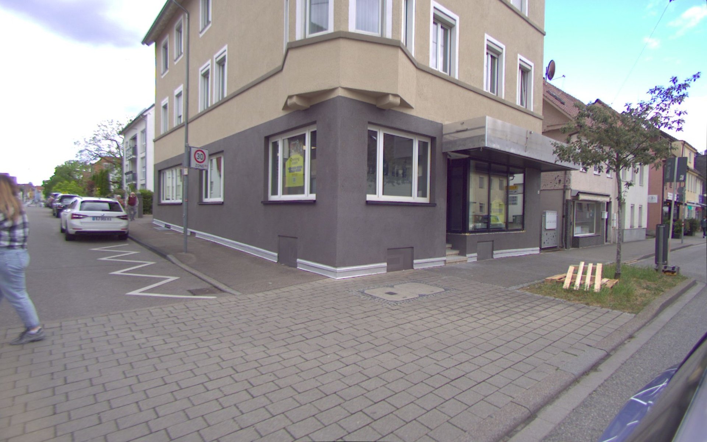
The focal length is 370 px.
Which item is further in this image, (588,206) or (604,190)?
(588,206)

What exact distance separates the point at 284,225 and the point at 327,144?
2438 millimetres

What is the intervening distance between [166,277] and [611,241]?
20.9m

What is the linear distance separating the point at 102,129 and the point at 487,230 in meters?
58.2

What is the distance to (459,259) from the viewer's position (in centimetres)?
1014

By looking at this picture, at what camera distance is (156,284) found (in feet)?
22.8

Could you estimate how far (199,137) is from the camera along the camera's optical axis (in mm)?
14052

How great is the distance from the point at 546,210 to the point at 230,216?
478 inches

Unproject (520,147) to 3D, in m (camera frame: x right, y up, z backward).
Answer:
(4.54, 1.76, -9.65)

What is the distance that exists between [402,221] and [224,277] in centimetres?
412

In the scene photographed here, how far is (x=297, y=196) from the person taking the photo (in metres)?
8.89

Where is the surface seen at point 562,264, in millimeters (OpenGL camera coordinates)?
(6024, -1300, -10329)

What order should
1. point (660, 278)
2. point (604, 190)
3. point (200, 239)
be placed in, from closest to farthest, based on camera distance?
point (660, 278)
point (200, 239)
point (604, 190)

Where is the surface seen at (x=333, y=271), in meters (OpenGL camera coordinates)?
(-0.31, -1.08, -7.54)

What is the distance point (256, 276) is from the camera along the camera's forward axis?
24.8 feet

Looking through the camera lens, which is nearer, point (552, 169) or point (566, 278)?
point (566, 278)

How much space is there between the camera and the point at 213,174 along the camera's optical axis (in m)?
13.5

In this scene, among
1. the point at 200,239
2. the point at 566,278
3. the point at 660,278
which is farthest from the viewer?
the point at 200,239

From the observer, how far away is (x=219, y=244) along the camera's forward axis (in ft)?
38.7

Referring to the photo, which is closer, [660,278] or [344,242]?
[344,242]

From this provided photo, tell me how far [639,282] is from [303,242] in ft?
23.9

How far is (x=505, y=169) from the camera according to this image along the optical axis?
14.0 metres

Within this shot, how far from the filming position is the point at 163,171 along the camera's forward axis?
1909cm
